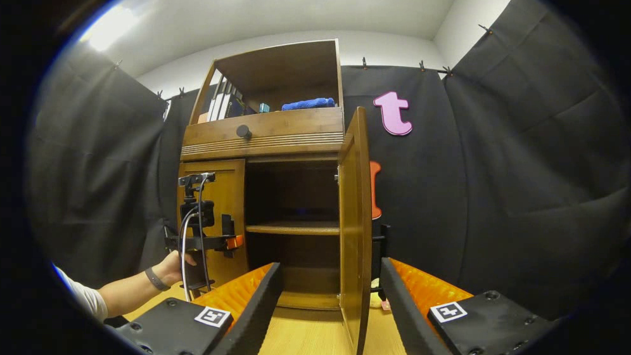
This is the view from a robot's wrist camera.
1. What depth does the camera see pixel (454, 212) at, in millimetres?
Approximately 831 millimetres.
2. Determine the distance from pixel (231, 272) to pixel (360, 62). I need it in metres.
It's about 1.409 metres.
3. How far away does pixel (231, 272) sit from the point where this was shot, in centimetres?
Around 54.0 centimetres.
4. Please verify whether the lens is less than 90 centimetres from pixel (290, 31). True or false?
false
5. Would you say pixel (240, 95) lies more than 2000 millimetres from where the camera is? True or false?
false
